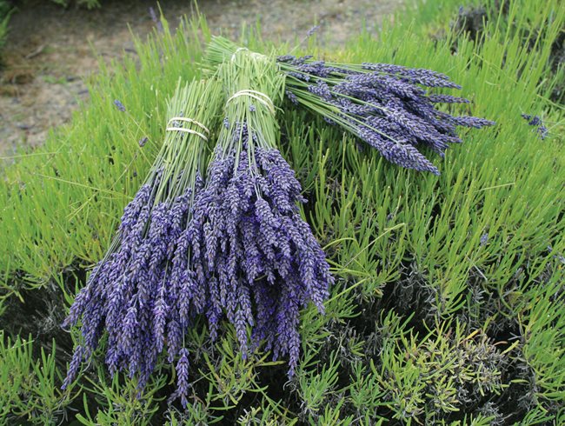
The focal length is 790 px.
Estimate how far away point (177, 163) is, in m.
0.95
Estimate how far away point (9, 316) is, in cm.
100.7
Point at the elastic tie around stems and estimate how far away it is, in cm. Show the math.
Position in the image: (255, 96)
Edges: (235, 93), (274, 104)
Size in pixels = sqrt((274 - 235)^2 + (104 - 93)^2) = 41 px
Real size: about 5.2 cm
Depth = focal length * real size / size in pixels = 790 * 5.2 / 41 = 100.2 cm
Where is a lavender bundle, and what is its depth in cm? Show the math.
Position in the image: (255, 222)
Edges: (242, 52), (289, 373)
Size in pixels = sqrt((289 - 242)^2 + (373 - 52)^2) = 324 px
Real size: about 35.4 cm
Depth = focal length * real size / size in pixels = 790 * 35.4 / 324 = 86.3 cm
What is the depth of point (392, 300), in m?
0.97
